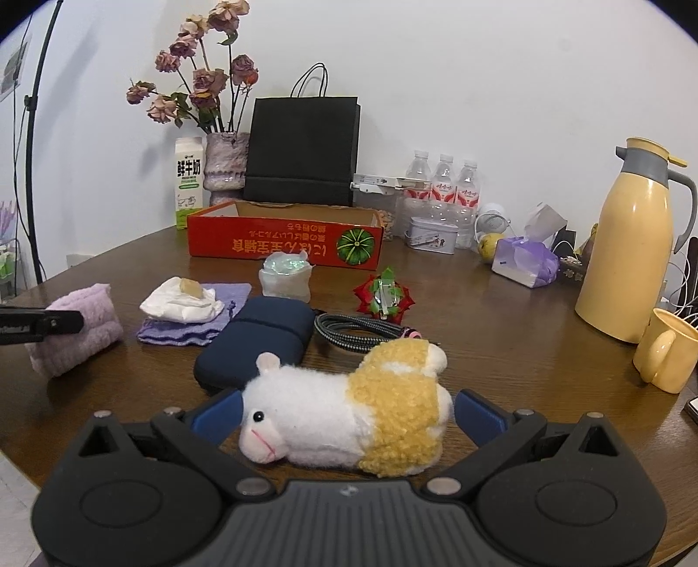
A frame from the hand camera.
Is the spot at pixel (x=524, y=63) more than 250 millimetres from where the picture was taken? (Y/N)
Y
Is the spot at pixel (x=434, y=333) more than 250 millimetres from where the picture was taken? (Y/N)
Y
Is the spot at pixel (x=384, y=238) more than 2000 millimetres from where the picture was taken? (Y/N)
N
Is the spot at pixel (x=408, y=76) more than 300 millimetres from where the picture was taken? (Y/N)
Y
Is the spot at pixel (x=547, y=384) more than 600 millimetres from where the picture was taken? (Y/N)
N
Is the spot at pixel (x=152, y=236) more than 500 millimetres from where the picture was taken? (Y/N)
Y
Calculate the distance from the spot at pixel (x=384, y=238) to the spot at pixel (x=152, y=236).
541 millimetres
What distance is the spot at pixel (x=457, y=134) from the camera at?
691 millimetres
